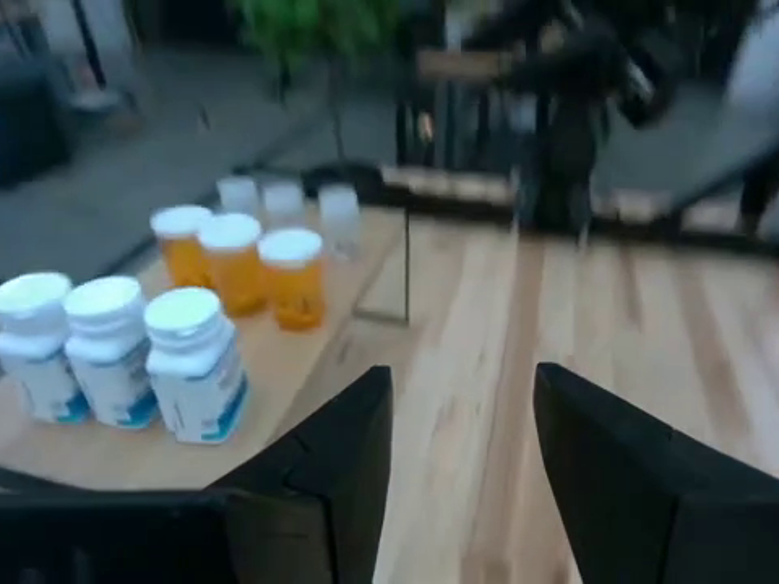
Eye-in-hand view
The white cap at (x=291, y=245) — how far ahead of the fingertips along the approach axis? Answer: approx. 0.268 meters
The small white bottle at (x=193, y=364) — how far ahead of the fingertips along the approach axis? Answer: approx. 0.150 meters
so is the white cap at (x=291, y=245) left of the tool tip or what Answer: yes
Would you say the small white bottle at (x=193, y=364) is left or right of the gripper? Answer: left
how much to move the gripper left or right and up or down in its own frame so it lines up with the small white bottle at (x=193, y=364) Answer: 0.126 meters to the left; 0.071 meters down
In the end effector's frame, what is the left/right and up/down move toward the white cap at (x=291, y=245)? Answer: 0.098 meters to the left; 0.038 meters down
